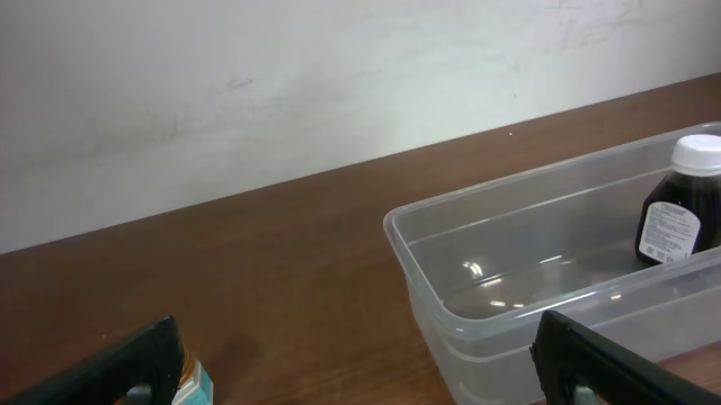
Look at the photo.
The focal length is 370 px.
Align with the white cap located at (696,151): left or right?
Right
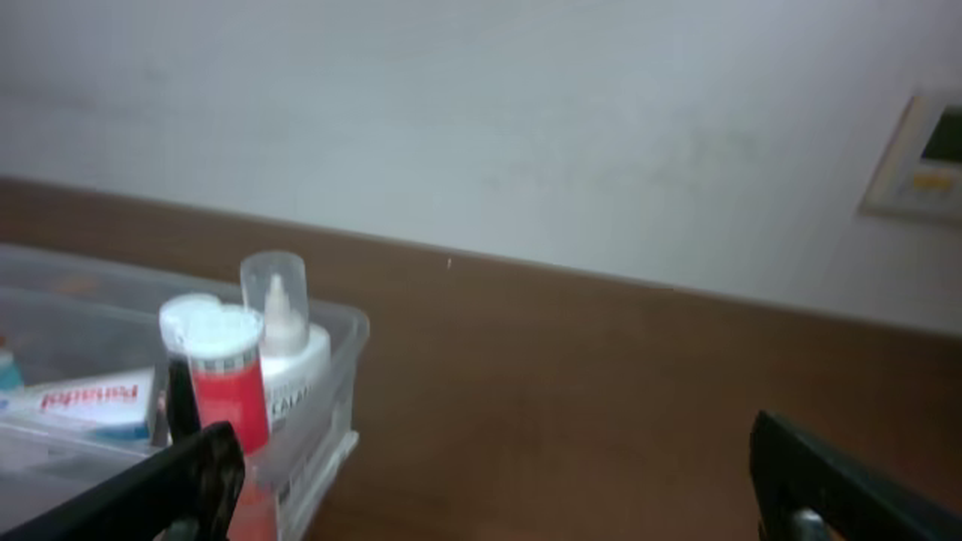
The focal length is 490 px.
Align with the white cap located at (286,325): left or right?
Left
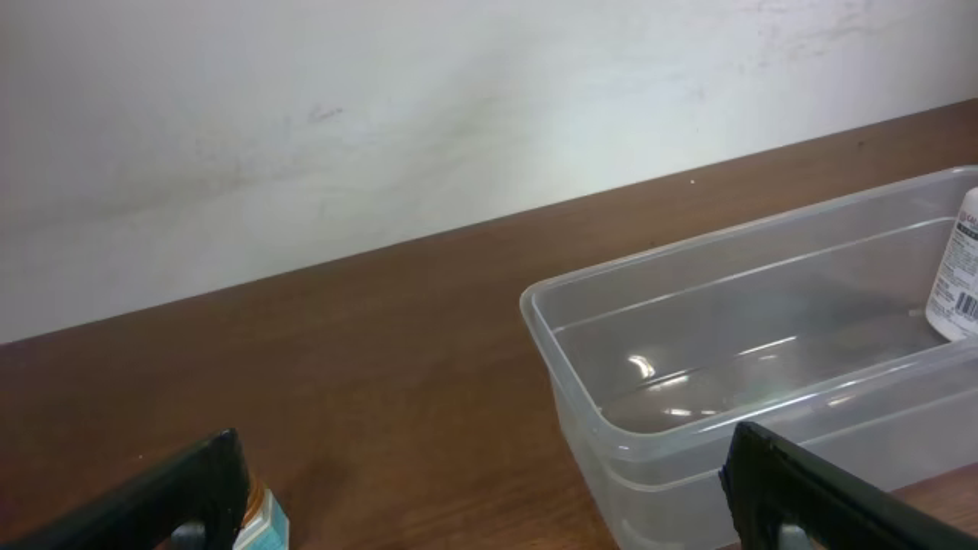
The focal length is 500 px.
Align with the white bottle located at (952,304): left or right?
Right
